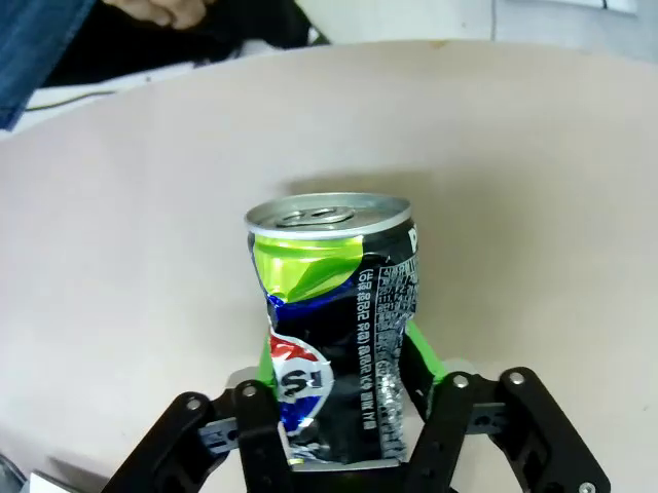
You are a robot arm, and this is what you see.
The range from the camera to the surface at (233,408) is 9.6 centimetres.
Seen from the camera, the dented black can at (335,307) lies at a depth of 10.5 centimetres.
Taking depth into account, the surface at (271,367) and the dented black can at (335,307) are 3.2 centimetres apart.
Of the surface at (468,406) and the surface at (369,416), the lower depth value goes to the surface at (468,406).
